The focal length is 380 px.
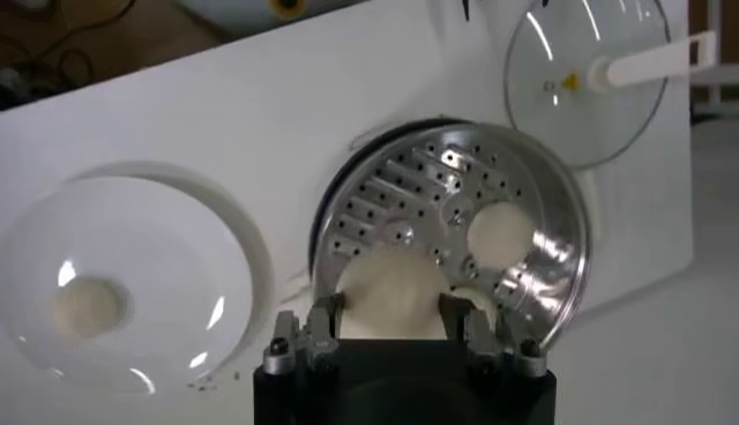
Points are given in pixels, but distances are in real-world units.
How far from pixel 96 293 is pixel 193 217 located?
17.1cm

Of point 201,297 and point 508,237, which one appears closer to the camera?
point 508,237

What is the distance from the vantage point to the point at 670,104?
2.084 ft

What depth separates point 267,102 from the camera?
1.637 feet

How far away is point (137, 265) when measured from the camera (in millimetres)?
513

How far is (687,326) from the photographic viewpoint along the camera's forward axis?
0.634m

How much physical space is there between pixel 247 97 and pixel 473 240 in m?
0.339

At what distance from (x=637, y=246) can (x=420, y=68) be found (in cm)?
53.6

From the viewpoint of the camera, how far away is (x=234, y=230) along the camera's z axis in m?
0.533

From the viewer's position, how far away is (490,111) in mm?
567

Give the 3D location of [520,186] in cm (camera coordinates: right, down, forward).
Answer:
(17.3, -3.3, 44.5)

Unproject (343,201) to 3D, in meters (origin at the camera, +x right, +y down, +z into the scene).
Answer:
(-0.031, -0.013, 0.393)

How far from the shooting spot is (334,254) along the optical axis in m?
0.419

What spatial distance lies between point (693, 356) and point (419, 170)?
0.545 metres

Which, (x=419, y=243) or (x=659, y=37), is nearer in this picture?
(x=419, y=243)

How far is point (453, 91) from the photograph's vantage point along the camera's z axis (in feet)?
1.796

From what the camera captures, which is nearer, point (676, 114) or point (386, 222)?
point (386, 222)

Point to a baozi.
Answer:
[393, 295]
